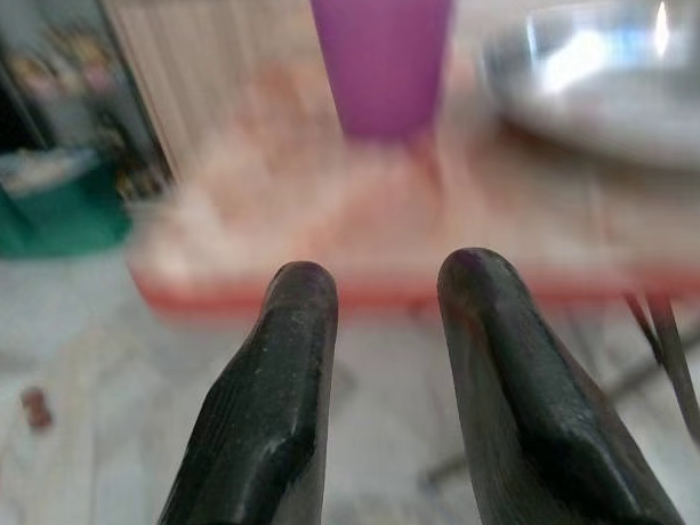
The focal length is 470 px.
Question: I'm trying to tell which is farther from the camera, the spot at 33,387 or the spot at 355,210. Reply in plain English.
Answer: That's the spot at 33,387.

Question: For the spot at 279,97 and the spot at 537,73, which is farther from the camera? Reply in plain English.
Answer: Farther: the spot at 279,97

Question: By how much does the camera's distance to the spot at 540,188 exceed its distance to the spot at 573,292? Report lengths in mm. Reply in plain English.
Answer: That's about 47 millimetres.

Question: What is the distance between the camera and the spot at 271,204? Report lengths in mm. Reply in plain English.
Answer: Approximately 229 millimetres.

